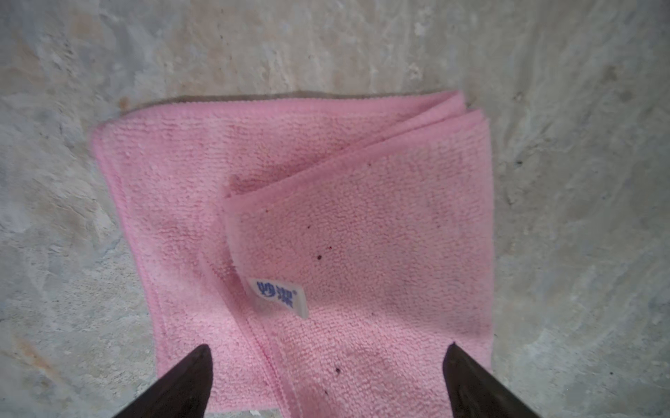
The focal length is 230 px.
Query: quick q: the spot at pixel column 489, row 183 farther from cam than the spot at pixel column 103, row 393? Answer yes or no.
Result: no
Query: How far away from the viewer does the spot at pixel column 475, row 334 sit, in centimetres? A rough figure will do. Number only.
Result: 13
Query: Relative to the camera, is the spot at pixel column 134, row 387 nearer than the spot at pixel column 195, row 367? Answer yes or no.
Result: no
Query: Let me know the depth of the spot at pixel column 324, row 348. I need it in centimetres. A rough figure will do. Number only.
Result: 13
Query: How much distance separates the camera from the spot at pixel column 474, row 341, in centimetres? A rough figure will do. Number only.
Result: 14
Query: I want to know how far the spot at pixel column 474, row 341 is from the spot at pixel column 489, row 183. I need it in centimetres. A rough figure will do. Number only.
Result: 8
